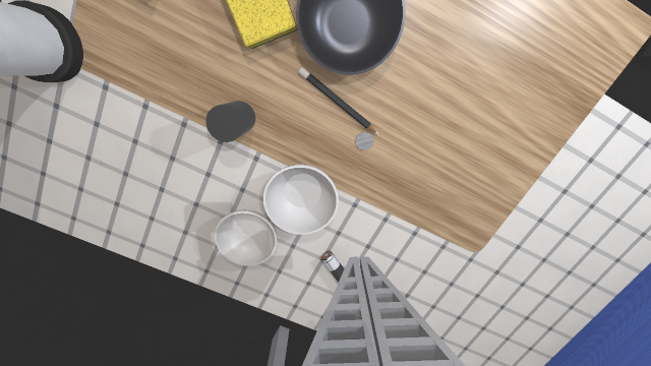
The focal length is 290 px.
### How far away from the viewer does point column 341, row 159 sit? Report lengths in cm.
42.1

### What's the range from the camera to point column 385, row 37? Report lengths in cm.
35.5

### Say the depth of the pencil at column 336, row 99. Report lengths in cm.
38.5

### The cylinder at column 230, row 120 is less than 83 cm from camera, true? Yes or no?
Yes

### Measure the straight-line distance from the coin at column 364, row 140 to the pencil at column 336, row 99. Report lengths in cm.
7.0

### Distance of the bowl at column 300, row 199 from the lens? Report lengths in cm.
43.8

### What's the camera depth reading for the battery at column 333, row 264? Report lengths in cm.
45.9

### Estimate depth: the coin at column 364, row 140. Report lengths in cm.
41.0

